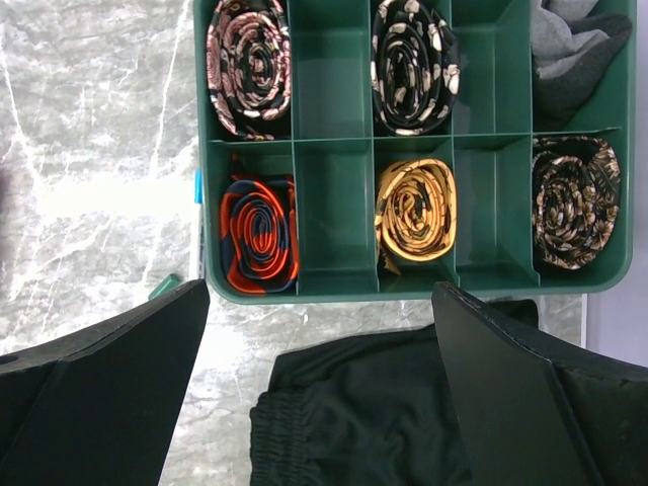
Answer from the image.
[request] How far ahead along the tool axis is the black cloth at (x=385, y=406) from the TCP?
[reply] 3.0 cm
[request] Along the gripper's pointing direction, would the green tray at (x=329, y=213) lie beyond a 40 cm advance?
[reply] no
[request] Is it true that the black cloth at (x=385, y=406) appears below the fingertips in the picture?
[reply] yes
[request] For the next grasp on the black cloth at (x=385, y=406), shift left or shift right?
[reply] right
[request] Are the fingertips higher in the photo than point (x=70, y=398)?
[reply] yes
